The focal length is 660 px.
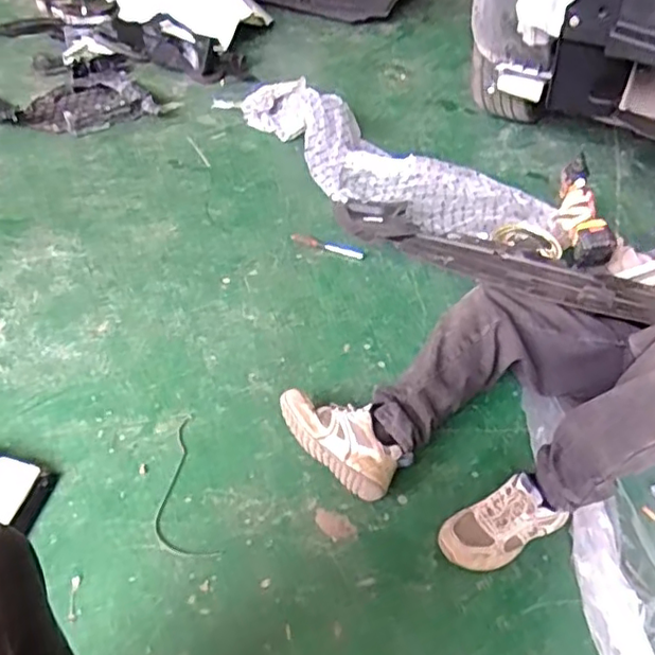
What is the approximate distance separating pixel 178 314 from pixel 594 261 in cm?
98.9

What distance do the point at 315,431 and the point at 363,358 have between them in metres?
0.30

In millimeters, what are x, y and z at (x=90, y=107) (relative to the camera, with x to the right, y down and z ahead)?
(-796, -739, 2221)

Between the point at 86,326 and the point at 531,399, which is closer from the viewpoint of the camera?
the point at 531,399

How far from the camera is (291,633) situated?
104.2 centimetres

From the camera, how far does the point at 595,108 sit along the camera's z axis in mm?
1537

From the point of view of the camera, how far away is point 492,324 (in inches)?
51.78

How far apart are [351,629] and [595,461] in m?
0.47

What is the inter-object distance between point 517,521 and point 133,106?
6.030ft

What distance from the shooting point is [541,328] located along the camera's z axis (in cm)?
129.7

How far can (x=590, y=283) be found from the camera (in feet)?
4.46

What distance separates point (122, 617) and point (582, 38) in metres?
1.45

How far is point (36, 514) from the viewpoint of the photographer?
117.1cm

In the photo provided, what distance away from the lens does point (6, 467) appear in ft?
3.91

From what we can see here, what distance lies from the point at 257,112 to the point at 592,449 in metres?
1.62

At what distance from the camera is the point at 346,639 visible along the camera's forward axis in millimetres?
1040

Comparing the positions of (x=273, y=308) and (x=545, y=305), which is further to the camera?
(x=273, y=308)

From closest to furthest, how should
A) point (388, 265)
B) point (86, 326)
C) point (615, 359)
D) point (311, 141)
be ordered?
1. point (615, 359)
2. point (86, 326)
3. point (388, 265)
4. point (311, 141)

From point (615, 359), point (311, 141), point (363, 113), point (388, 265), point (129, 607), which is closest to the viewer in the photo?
point (129, 607)

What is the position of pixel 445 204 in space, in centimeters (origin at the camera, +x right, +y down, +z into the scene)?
(34.2, -35.8, 191.6)

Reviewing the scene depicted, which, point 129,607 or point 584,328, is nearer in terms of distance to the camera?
point 129,607

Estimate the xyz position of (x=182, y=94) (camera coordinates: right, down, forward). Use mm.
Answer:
(-507, -815, 2317)

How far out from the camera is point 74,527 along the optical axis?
1.16m
